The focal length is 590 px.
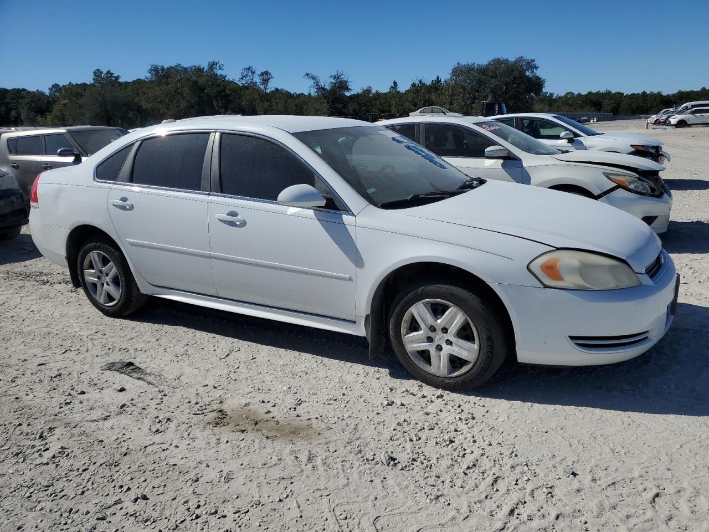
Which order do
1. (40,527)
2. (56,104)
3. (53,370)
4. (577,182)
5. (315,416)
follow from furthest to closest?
1. (56,104)
2. (577,182)
3. (53,370)
4. (315,416)
5. (40,527)

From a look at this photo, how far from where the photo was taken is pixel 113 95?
54156 mm

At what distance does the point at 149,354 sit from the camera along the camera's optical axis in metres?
4.49

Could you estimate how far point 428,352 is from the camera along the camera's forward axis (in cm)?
379

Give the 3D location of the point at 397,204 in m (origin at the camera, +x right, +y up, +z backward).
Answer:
(0.29, 0.40, -3.90)

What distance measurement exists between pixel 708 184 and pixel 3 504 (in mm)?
13984

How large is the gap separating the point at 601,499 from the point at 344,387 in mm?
1713

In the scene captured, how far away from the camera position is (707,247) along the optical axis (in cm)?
718

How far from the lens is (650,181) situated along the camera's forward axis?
721 centimetres

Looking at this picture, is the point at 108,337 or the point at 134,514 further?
the point at 108,337

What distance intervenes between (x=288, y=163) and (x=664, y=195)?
5.21 meters

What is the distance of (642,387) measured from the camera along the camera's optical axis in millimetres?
3654

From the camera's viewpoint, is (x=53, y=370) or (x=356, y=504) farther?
(x=53, y=370)

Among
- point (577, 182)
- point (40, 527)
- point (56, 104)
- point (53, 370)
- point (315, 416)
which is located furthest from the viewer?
point (56, 104)

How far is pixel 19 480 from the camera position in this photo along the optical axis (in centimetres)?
297

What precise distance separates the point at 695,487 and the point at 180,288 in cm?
363

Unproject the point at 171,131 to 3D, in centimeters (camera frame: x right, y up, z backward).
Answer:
(-146, 107, -475)

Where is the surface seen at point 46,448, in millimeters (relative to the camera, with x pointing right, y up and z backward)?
(-1686, -995, -3254)

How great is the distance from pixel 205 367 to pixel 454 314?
1.84 m

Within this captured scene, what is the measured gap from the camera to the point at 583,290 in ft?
10.9

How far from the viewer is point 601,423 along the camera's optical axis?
10.8 ft

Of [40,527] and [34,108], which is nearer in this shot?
[40,527]

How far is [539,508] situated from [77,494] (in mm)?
2139
